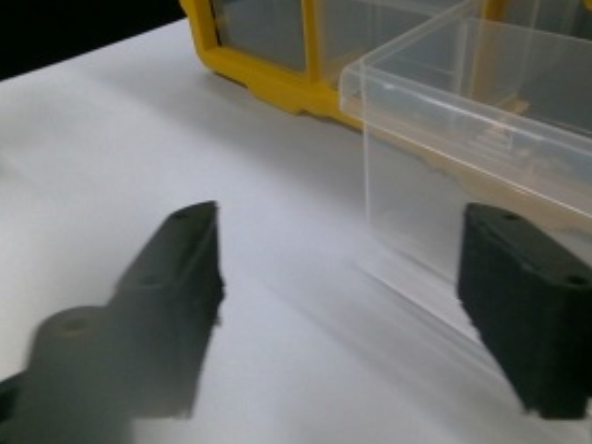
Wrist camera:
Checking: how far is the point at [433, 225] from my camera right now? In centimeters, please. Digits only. 18.5
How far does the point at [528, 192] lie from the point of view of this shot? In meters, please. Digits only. 0.129
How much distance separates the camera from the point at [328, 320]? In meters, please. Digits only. 0.207
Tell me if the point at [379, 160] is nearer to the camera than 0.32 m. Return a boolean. true
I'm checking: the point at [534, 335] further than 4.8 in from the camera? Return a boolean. false
